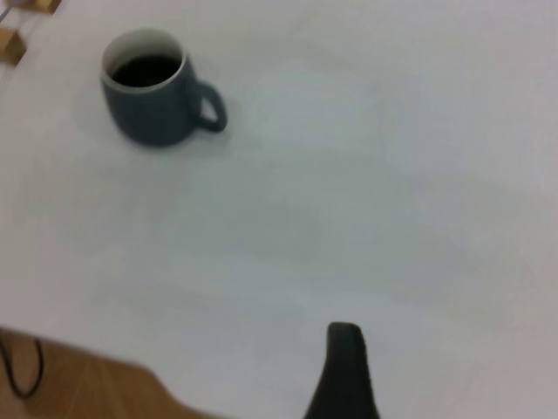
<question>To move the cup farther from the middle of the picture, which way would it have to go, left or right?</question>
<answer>Left</answer>
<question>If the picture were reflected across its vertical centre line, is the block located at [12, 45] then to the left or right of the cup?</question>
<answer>Right</answer>
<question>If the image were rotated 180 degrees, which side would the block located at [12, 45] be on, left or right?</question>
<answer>Right</answer>
